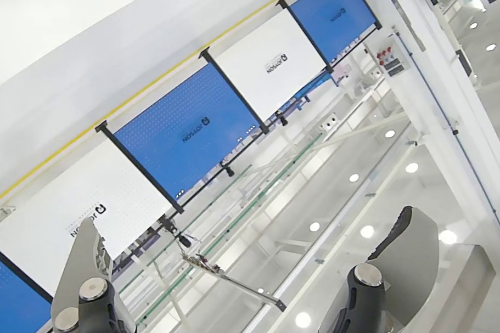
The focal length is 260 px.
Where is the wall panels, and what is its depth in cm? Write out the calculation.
Position in the image: (185, 133)
Edge pixels: (145, 167), (234, 93)
Apparent size = √((234 - 145)² + (167 - 93)²) = 116 px
True size ≈ 109.7 cm
Distance = focal length × true size / apparent size = 260 × 109.7 / 116 = 245.9 cm
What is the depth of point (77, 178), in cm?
230.2
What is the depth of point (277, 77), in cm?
270.1
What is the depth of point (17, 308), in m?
2.098
